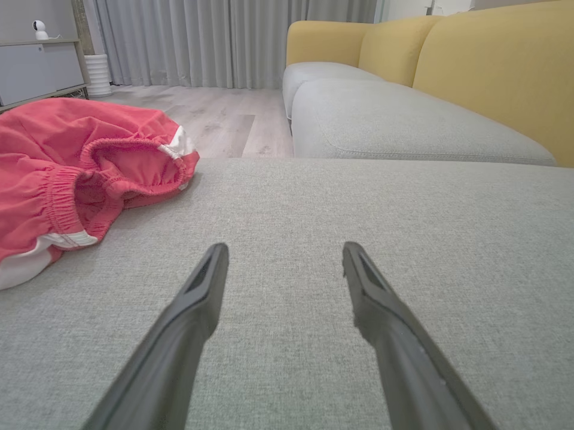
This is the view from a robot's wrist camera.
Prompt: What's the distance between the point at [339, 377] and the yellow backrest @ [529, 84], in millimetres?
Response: Approximately 1008 mm.

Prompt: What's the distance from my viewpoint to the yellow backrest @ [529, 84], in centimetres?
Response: It's about 79.4 cm away.

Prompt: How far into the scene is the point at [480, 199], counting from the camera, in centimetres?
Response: It's 31.3 cm away.

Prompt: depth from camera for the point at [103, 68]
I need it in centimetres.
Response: Approximately 272.0 cm.

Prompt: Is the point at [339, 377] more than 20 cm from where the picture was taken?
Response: No

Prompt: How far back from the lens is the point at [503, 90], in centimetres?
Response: Roughly 89.3 cm from the viewpoint.

